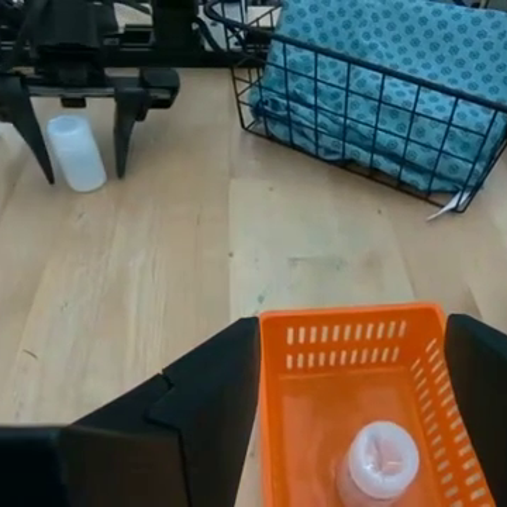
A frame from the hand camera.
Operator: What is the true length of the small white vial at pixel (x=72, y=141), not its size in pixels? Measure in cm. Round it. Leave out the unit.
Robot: 6
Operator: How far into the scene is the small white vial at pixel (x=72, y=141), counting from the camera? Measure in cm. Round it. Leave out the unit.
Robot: 37
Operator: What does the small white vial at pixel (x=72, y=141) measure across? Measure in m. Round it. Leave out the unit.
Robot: 0.03
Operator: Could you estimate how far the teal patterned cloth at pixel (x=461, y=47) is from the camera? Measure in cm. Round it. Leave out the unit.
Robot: 44
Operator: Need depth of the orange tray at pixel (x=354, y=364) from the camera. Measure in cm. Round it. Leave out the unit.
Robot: 30
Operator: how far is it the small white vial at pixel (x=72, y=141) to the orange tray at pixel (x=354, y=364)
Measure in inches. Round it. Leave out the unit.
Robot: 11
